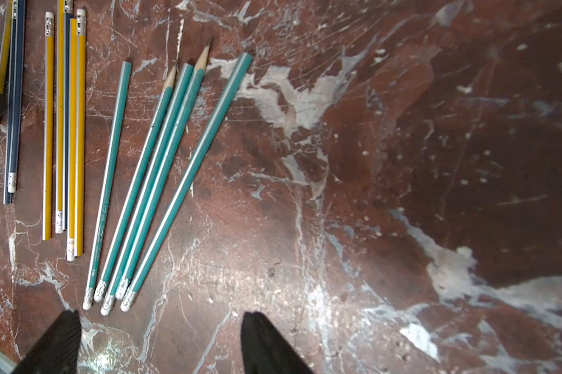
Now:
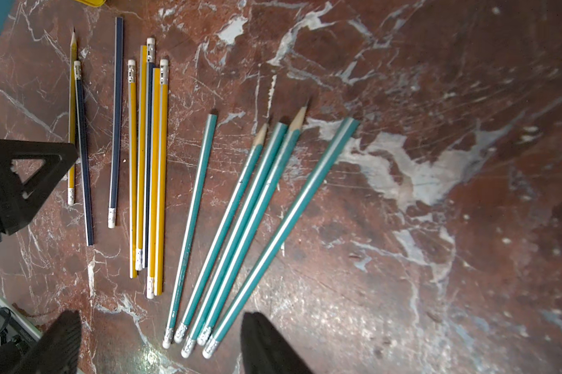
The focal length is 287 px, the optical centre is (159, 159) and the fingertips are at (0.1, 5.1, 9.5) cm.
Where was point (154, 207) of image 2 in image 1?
[73, 164]
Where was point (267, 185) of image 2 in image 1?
[176, 126]
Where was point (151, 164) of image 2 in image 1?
[69, 120]
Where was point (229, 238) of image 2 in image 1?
[143, 185]
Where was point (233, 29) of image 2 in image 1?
out of view
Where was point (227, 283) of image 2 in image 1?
[142, 231]
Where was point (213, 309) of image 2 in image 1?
[129, 260]
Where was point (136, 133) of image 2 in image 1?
[54, 89]
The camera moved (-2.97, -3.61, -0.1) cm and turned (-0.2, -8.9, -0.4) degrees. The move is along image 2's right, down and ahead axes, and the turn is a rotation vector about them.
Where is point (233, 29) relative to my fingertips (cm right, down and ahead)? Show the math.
In image 1: out of view, so can't triangulate
Depth by eye ≈ 20.2 cm
Right of the camera ≈ 5.2 cm
Down from the camera ≈ -8.5 cm
Offset = (right, down, depth) - fingertips = (5.2, -8.5, 20.2) - (0.1, 5.1, 9.5) = (5.1, -13.6, 10.7) cm
Is that point where the fingertips would close? no
